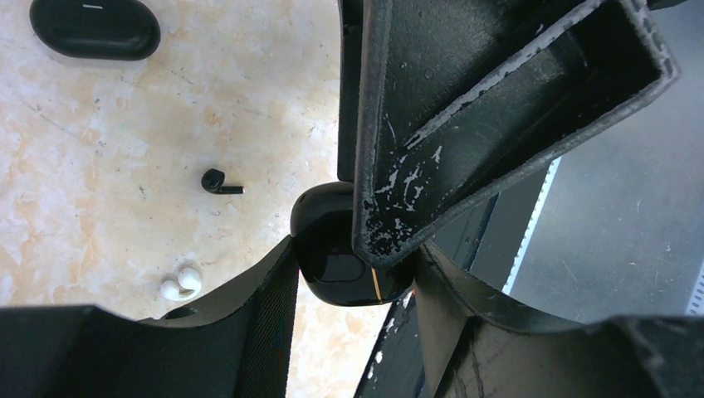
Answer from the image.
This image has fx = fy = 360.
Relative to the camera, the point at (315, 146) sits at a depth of 29.9 cm.
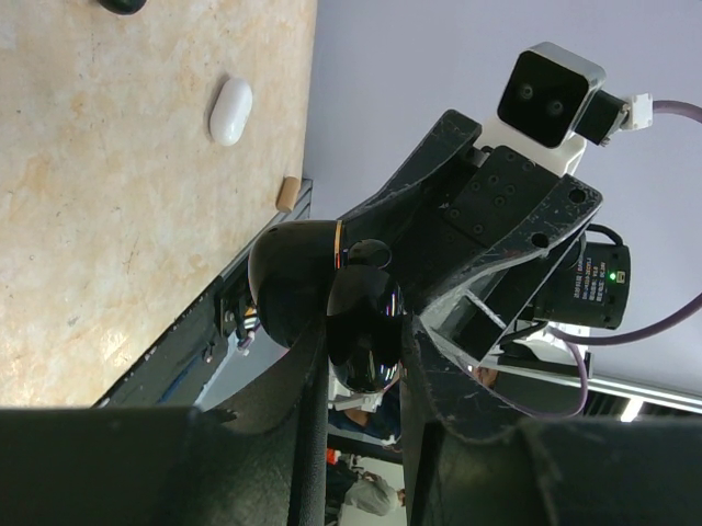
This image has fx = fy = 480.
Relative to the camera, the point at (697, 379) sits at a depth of 89.7 cm.
